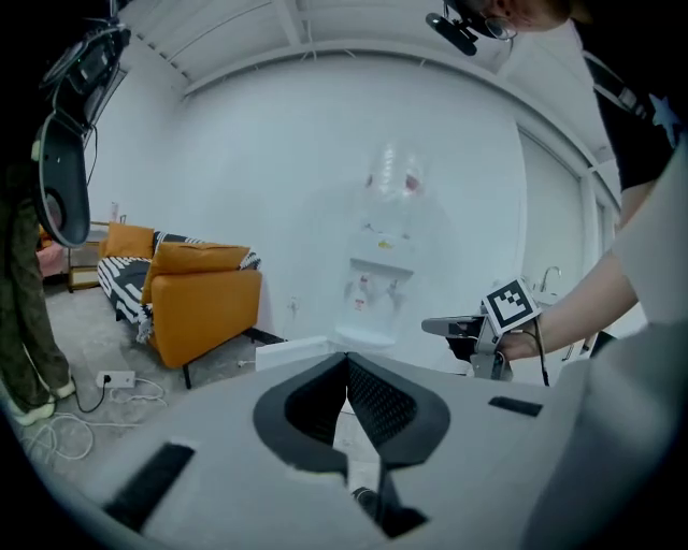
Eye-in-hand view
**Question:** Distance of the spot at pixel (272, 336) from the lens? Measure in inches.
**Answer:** ~43.1 inches.

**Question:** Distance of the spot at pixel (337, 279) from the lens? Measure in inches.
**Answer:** ~38.8 inches.

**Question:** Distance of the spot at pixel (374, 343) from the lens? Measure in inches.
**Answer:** ~23.3 inches.

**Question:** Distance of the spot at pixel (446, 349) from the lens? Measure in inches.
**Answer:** ~37.1 inches.

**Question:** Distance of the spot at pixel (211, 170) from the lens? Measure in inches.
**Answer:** ~41.1 inches.

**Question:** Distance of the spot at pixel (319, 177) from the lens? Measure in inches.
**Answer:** ~37.4 inches.

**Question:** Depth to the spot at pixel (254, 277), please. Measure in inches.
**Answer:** ~38.5 inches.

